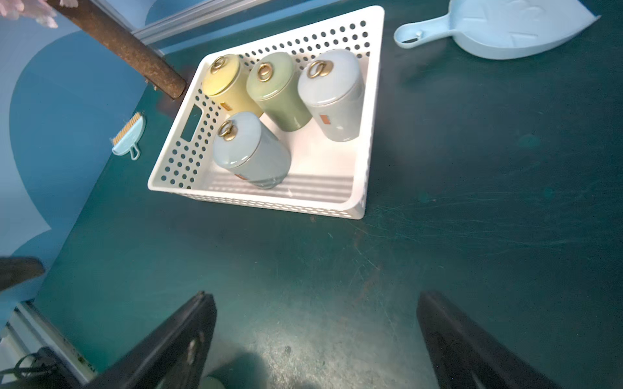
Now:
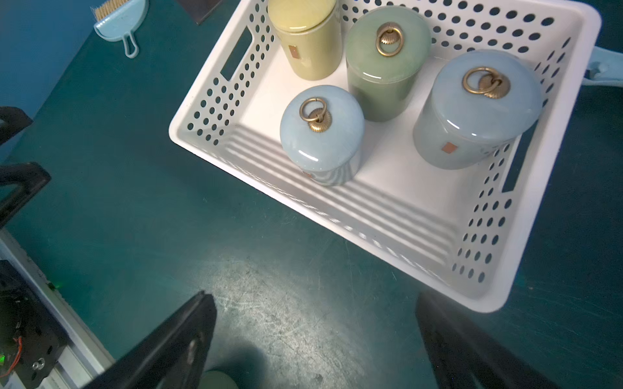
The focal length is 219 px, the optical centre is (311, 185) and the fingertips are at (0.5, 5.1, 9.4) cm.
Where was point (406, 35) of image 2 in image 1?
[274, 65]
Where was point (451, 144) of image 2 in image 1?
[322, 115]
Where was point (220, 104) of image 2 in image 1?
[186, 159]
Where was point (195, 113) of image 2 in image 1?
[166, 168]
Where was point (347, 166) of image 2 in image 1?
[270, 163]
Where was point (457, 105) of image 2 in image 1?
[309, 89]
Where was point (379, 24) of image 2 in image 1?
[258, 66]
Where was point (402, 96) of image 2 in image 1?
[302, 107]
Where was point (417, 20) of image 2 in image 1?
[282, 55]
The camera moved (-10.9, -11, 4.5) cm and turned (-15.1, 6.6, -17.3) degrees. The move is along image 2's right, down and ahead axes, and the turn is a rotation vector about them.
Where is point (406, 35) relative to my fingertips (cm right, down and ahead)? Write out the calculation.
Same point in image 1: (274, 65)
Lens distortion: small
With the camera's turn undone = (274, 65) rotated by (15.1, -6.6, 17.3) degrees = (294, -40)
Parallax in x = 294 - 406 = -112 px
Pixels from centre = 294 - 311 = -17 px
Depth = (focal length * move right - pixels from centre * move ahead) / parallax = (219 * (-10.9) - (-17) * 4.5) / (-112) = (-2387.1 - (-76.5)) / (-112) = -2310.6 / (-112) = 20.6 cm
Right of the camera ≈ 9.0 cm
Down from the camera ≈ -13.2 cm
From the fingertips = (right, down, depth) - fingertips = (9.0, -13.2, 20.6) - (0.5, 5.1, 9.4) = (8.5, -18.3, 11.2) cm
Would the fingertips close on that exact spot? no
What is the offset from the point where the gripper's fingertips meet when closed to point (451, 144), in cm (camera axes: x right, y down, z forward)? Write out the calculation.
Same point in image 1: (322, 115)
Lens distortion: small
With the camera's turn undone = (322, 115) rotated by (15.1, -6.6, 17.3) degrees = (329, 49)
Parallax in x = 329 - 451 = -122 px
Pixels from centre = 329 - 311 = 18 px
Depth = (focal length * move right - pixels from centre * move ahead) / parallax = (219 * (-10.9) - 18 * 4.5) / (-122) = (-2387.1 - 81) / (-122) = -2468.1 / (-122) = 20.2 cm
Right of the camera ≈ 13.0 cm
Down from the camera ≈ -3.5 cm
From the fingertips = (right, down, depth) - fingertips = (13.0, -3.5, 20.2) - (0.5, 5.1, 9.4) = (12.5, -8.6, 10.8) cm
Would the fingertips close on that exact spot? no
